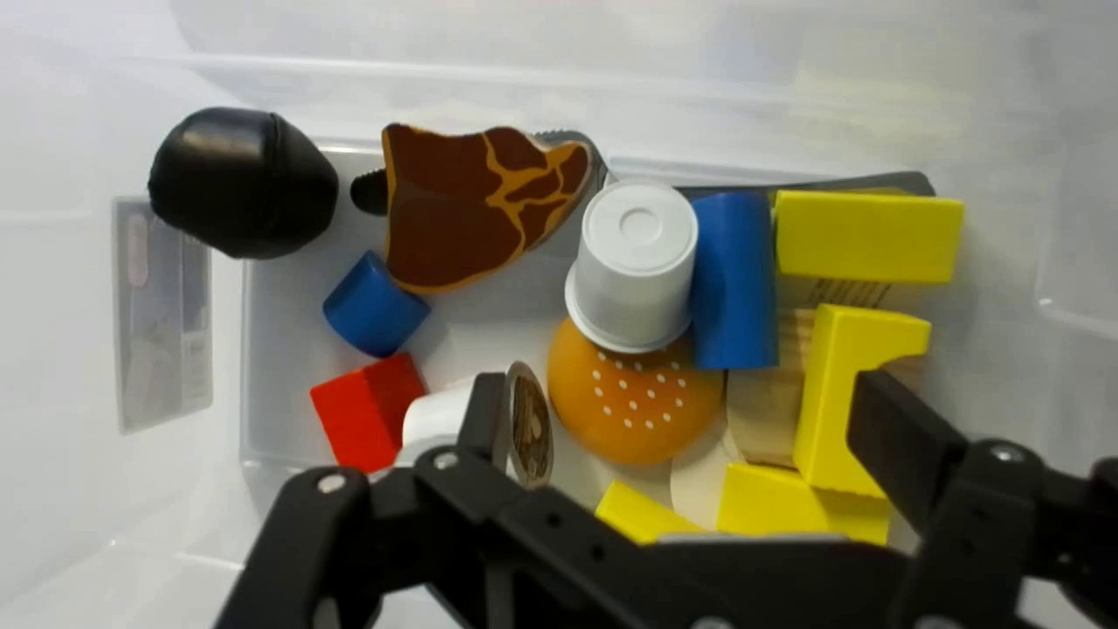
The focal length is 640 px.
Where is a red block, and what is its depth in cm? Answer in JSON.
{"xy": [362, 400], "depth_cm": 25.2}
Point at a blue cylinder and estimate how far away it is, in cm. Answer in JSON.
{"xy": [735, 276], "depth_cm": 21.9}
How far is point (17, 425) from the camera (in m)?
0.314
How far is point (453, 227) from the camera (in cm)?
24.8
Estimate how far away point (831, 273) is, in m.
0.229
